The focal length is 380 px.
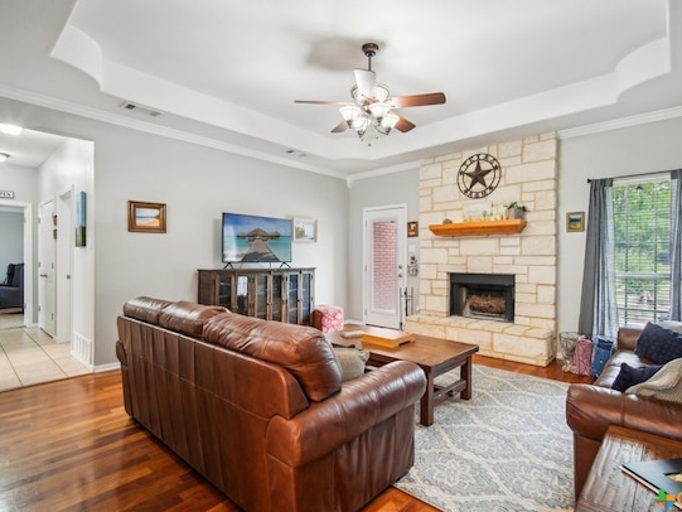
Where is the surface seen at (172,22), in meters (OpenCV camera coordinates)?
(-1.30, -1.81, 2.99)

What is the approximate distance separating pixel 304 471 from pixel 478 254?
14.2 feet

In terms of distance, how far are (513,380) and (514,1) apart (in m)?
3.31

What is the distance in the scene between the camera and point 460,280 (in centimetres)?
545

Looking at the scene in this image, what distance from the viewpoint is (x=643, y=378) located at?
1.79 metres

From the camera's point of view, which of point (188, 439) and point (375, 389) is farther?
point (188, 439)

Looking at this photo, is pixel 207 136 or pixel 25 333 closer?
pixel 207 136

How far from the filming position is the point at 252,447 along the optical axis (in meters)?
1.70

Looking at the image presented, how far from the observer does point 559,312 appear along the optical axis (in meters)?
4.57

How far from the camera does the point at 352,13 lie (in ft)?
9.24

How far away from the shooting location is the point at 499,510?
6.09ft

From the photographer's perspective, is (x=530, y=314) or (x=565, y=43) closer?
(x=565, y=43)

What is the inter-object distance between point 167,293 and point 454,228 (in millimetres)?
3818

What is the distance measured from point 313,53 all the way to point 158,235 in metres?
2.78

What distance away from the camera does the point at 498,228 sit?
190 inches

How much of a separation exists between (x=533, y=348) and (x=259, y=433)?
379 cm

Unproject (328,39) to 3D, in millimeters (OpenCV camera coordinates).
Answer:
(-98, -1797, 3157)

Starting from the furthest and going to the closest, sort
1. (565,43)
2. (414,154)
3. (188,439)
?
(414,154) → (565,43) → (188,439)

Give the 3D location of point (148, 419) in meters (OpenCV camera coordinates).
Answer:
(-1.32, 1.12, 2.65)

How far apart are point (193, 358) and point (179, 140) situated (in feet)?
11.9

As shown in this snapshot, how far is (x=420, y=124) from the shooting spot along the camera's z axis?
516 cm

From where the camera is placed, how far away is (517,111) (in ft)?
14.2

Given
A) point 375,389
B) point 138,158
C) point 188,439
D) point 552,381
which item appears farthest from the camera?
point 138,158
